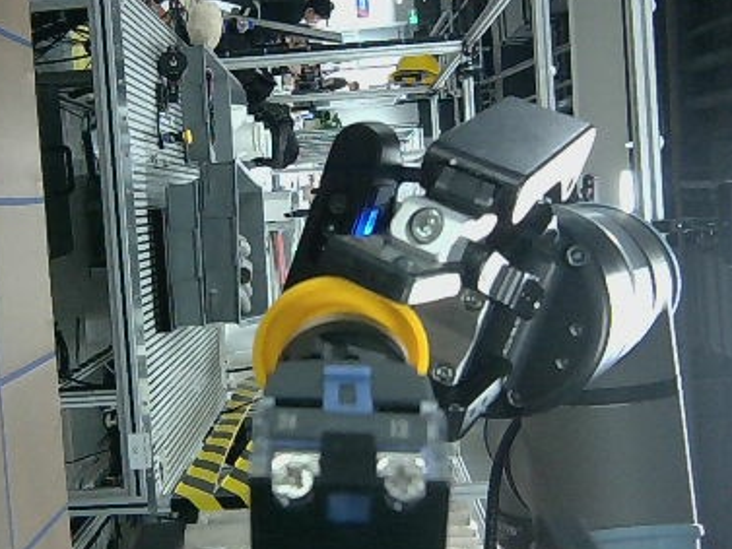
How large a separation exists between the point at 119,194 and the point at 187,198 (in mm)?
328

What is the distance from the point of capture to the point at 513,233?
0.268 m

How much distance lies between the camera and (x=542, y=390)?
1.017 ft

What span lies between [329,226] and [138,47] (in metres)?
1.908

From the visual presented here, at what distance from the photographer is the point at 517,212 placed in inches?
9.78

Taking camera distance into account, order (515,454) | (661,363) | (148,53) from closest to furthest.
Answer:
(661,363) < (515,454) < (148,53)

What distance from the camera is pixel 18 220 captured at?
1.250m

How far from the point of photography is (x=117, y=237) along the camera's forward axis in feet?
6.344

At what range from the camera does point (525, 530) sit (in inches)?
18.86

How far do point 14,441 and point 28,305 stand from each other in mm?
197

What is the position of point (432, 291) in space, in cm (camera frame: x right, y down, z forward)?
(1.8, 0.5, 25.6)

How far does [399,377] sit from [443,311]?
0.181 feet

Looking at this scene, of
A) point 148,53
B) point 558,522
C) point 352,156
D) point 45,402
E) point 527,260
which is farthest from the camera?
point 148,53

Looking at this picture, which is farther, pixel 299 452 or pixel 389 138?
pixel 389 138

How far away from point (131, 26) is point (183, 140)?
1.748ft

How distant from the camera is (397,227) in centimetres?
23.6

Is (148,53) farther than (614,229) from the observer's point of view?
Yes

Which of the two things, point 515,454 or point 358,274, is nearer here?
point 358,274

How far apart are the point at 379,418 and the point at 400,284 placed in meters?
0.061

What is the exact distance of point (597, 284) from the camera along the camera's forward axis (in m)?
0.297

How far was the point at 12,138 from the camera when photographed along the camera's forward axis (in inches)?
48.74

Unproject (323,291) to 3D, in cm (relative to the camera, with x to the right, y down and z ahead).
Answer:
(-1.3, 0.5, 26.7)

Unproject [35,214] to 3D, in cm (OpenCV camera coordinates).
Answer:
(-49.9, -9.1, 132.6)
